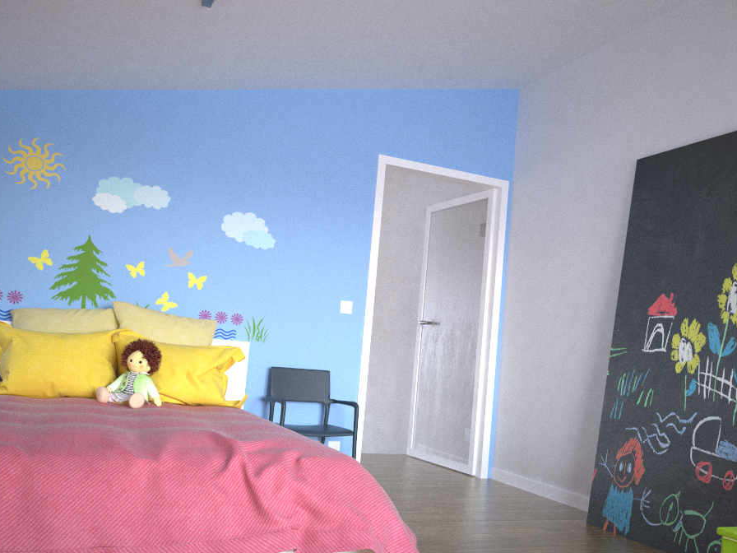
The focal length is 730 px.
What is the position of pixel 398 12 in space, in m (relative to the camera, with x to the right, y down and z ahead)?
(0.15, -1.29, 3.60)

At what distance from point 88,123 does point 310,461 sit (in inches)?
106

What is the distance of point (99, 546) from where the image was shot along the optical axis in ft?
6.69

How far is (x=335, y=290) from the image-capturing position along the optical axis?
15.5ft

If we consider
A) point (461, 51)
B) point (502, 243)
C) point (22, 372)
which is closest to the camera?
point (22, 372)

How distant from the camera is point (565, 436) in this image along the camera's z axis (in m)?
4.40

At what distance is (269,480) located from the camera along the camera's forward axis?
90.2 inches

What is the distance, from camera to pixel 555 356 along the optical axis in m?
4.59

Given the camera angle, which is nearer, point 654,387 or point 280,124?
point 654,387

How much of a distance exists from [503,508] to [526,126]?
8.82 feet

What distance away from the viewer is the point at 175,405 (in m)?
3.50

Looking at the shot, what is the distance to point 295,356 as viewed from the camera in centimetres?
458

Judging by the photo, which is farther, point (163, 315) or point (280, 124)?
point (280, 124)

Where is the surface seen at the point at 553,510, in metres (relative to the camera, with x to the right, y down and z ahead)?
(1.05, 1.33, 4.08)

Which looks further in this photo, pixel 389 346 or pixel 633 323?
pixel 389 346

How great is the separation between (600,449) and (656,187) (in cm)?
144

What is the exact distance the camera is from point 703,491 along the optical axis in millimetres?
3184

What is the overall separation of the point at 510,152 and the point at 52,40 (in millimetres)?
3122

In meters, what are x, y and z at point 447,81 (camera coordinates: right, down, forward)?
(0.54, -1.31, 4.95)

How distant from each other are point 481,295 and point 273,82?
2067 millimetres

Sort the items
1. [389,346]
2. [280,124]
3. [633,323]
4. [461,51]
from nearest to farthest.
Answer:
[633,323]
[461,51]
[280,124]
[389,346]

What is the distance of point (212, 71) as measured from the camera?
415 centimetres

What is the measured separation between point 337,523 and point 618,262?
260 cm
